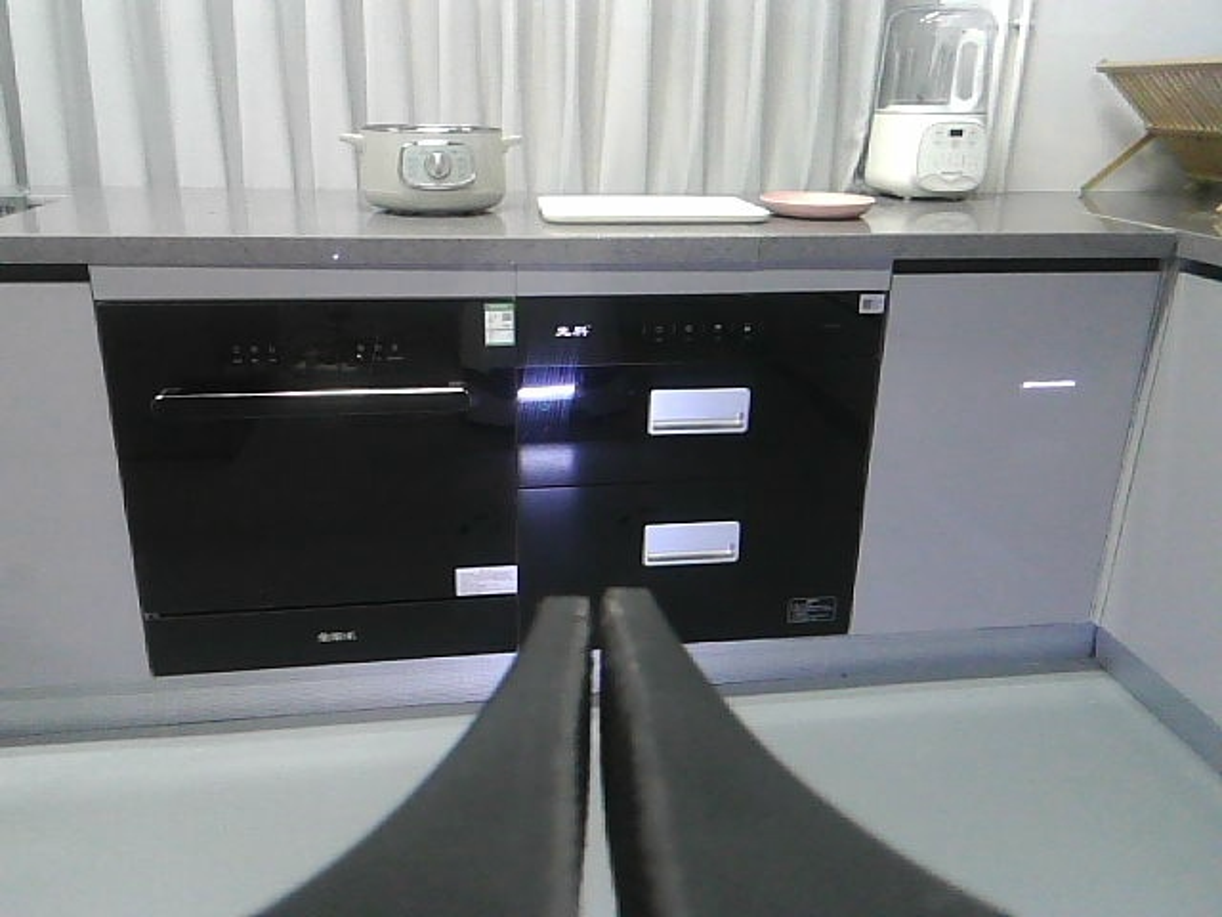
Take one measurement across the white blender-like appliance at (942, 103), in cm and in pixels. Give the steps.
Physical span ≈ 22.6 cm
Endpoints: (875, 99), (988, 106)
Span in the image = √((988 − 875)² + (106 − 99)²) = 113 px
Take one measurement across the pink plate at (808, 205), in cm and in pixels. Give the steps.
Physical span ≈ 17.9 cm
Endpoints: (762, 205), (871, 205)
Span in the image = 871 − 762 = 109 px
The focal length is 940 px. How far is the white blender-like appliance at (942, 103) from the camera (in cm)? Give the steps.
Depth = focal length × physical span ÷ span in the image = 940 × 22.6 ÷ 113 = 188.0 cm
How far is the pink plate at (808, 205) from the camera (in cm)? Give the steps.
Depth = focal length × physical span ÷ span in the image = 940 × 17.9 ÷ 109 = 154.4 cm
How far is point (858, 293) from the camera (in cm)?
148.0
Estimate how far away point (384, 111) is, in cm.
188.7
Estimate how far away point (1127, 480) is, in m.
1.65
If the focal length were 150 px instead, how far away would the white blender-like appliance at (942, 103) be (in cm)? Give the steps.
Depth = focal length × physical span ÷ span in the image = 150 × 22.6 ÷ 113 = 30.0 cm
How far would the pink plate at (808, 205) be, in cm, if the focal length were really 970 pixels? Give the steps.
Depth = focal length × physical span ÷ span in the image = 970 × 17.9 ÷ 109 = 159.3 cm
